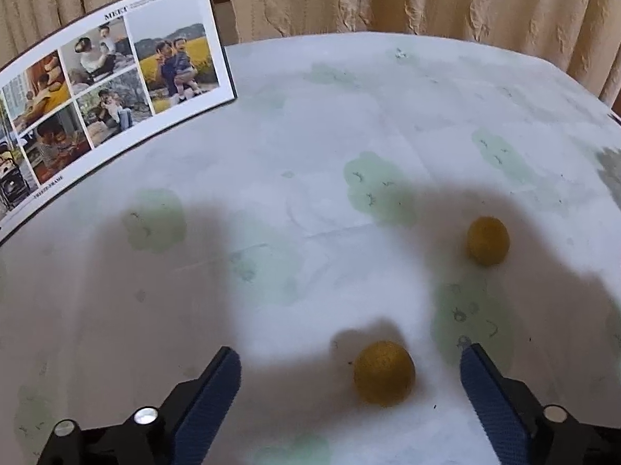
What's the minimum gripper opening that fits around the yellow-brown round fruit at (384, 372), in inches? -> approximately 1.0 inches
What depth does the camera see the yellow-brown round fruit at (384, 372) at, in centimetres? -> approximately 11.8 centimetres
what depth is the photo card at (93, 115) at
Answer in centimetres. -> approximately 18.8 centimetres
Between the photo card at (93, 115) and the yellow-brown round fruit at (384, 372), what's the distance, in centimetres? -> approximately 29.6 centimetres
